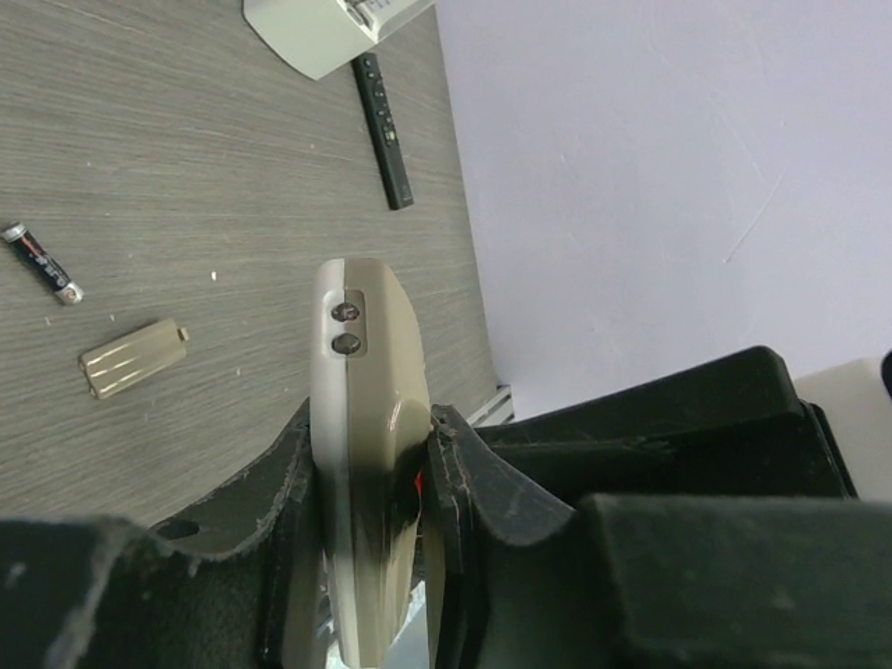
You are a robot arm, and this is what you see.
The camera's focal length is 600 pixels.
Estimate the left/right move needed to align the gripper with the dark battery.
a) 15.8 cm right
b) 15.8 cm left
b
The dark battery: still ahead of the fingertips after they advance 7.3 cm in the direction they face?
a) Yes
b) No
a
